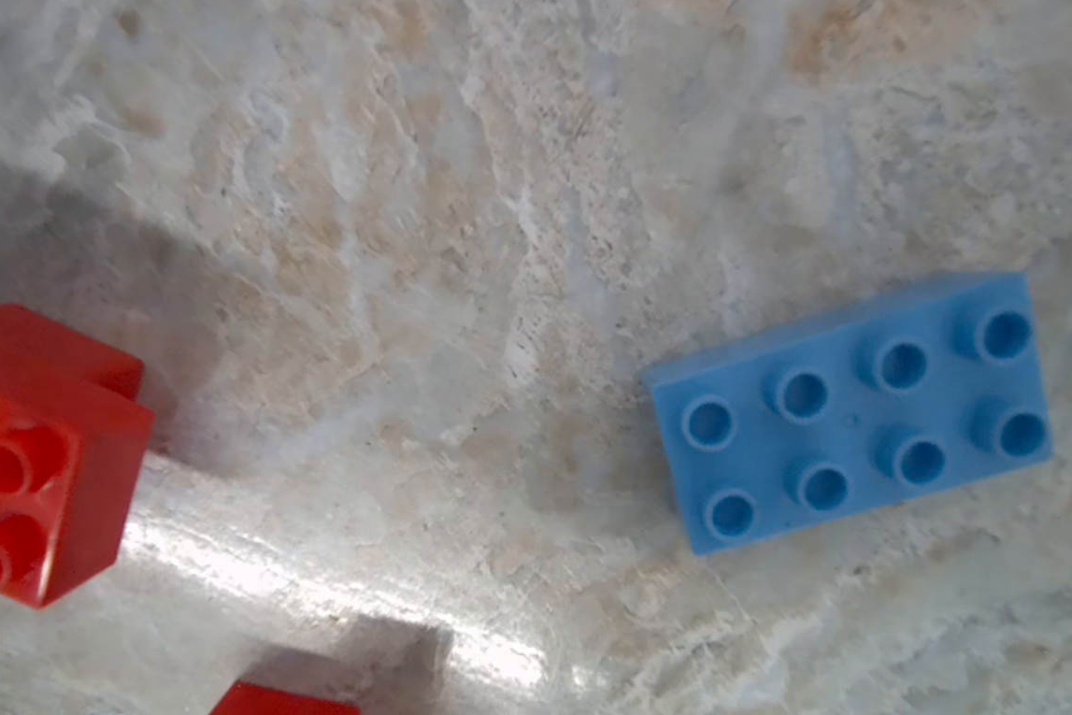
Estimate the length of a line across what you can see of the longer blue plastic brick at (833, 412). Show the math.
Actual size ≈ 6.4 cm
Edges: (669, 458), (1037, 356)
Apparent size = sqrt((1037 - 669)^2 + (458 - 356)^2) = 382 px
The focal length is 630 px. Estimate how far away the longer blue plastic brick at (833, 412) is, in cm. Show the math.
Distance from the camera = focal length * actual size / apparent size = 630 * 6.4 / 382 = 10.6 cm
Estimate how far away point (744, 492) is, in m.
0.110
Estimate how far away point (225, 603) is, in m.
0.148
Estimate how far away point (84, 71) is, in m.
0.128
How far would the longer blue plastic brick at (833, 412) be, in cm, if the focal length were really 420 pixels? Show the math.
Distance from the camera = focal length * actual size / apparent size = 420 * 6.4 / 382 = 7.0 cm
